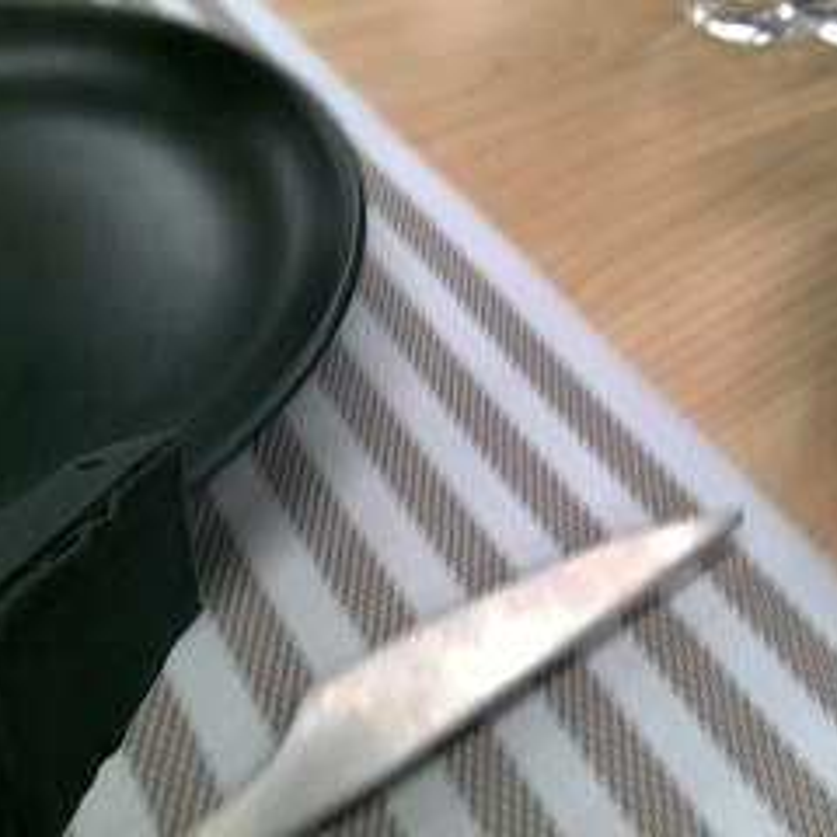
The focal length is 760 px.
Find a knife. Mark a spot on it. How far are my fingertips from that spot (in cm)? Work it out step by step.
Where the fingertips would meet: at (550, 467), depth ≈ 11.4 cm
Knife: at (483, 671), depth ≈ 14.1 cm
Ahead = object depth - fingertip depth = 14.1 - 11.4 = 2.7 cm
Right of the fingertips ≈ -1.0 cm
Down from the fingertips ≈ 4.0 cm
Straight-line distance = sqrt(ahead^2 + right^2 + down^2) = sqrt(2.7^2 + (-1.0)^2 + 4.0^2) = 4.9 cm
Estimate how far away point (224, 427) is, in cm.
14.8
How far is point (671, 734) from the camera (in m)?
0.143
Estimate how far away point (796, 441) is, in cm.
18.8
